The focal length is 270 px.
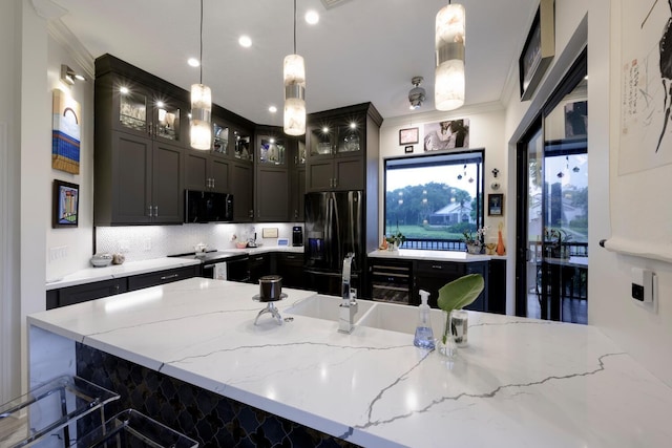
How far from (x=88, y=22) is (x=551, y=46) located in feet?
11.3

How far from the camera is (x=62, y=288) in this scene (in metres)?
2.10

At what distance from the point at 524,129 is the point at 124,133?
13.4ft

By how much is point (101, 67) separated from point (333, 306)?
10.9 feet

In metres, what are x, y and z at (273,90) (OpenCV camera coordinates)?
(-0.77, -1.64, 3.28)

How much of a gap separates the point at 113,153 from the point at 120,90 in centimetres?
66

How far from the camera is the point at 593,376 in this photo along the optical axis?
796 mm

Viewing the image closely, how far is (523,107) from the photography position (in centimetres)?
248

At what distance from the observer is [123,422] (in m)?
1.11

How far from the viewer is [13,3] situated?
74.0 inches

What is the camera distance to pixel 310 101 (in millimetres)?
3588

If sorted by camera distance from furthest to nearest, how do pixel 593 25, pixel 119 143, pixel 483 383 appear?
pixel 119 143 > pixel 593 25 > pixel 483 383

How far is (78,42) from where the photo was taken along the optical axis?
2418 mm

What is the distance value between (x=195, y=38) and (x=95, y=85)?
4.44 ft

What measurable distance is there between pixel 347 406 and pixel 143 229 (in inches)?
139

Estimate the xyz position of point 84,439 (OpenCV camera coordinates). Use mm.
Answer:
(-1102, 943, 1170)

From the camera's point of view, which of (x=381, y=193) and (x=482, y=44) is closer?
(x=482, y=44)

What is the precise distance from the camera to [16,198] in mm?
1842

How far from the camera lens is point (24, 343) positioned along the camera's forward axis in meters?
1.86

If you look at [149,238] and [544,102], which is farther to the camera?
[149,238]

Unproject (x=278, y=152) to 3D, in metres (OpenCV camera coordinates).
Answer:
(-1.00, -1.25, 4.68)

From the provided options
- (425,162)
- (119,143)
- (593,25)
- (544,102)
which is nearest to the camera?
(593,25)

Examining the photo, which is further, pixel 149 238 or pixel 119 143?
pixel 149 238
